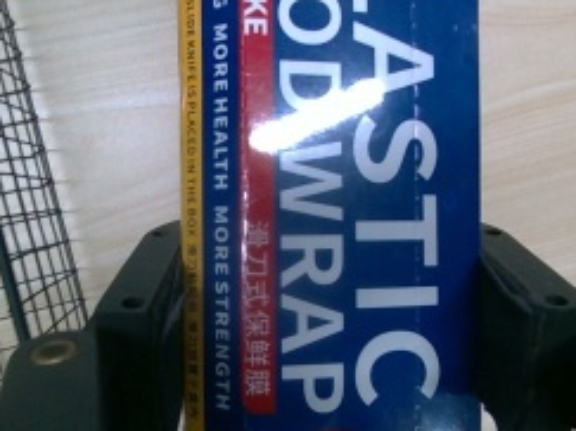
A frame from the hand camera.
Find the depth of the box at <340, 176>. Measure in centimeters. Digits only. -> 7.1
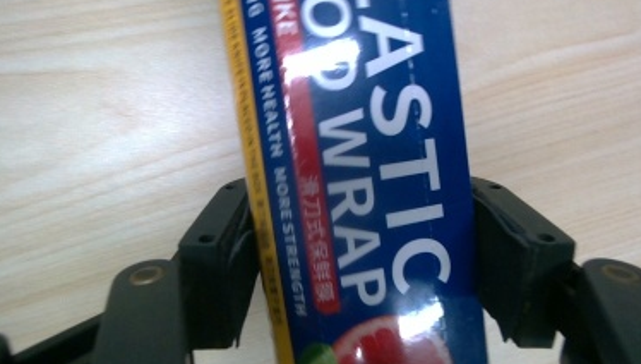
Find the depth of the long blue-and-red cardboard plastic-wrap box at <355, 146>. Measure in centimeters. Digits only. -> 6.6
